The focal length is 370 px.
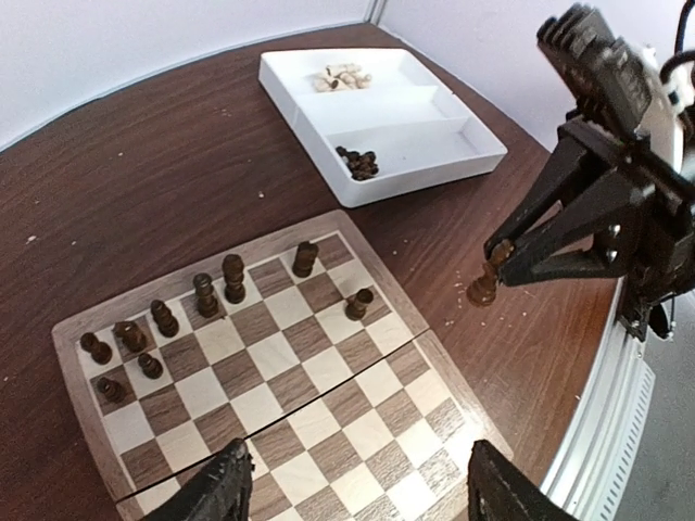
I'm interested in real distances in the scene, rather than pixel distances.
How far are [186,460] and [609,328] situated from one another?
0.516m

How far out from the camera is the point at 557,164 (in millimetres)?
169

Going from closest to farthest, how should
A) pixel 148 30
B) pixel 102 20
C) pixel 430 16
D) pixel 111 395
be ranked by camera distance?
pixel 111 395 < pixel 102 20 < pixel 148 30 < pixel 430 16

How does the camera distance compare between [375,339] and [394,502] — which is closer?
[394,502]

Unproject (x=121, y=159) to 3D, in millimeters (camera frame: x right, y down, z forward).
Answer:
(-266, -126, 339)

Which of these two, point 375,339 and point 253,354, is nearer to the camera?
point 253,354

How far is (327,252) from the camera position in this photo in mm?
325

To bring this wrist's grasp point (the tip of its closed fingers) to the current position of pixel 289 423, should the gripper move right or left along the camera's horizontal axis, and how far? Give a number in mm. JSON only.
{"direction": "left", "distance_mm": 50}

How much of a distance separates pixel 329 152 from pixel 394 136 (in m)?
0.129

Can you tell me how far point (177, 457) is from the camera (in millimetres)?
207

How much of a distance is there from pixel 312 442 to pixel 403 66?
596 mm

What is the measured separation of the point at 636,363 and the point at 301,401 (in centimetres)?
46.6

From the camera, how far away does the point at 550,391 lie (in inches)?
13.63

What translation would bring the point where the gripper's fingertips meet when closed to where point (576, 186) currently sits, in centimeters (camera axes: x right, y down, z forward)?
(11.3, -9.8, 7.2)

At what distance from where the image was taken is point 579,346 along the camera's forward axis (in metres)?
0.390

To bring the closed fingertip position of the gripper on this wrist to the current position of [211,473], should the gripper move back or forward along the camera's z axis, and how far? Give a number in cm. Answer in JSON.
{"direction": "back", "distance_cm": 2.2}

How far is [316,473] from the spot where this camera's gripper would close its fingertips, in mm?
167

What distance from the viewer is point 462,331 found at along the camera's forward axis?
353mm

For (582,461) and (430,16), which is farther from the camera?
(430,16)

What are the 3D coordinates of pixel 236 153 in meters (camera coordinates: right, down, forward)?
(-0.138, -0.134, 0.386)

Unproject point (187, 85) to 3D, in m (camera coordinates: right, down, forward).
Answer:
(-0.238, -0.259, 0.427)

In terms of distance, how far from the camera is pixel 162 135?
37.2 cm

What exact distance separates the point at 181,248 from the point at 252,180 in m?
0.109

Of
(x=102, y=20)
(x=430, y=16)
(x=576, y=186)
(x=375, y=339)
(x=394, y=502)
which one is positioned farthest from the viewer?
(x=430, y=16)

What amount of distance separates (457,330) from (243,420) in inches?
8.64

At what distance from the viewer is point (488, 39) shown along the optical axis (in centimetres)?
60.9

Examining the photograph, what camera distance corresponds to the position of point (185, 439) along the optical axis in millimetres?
215
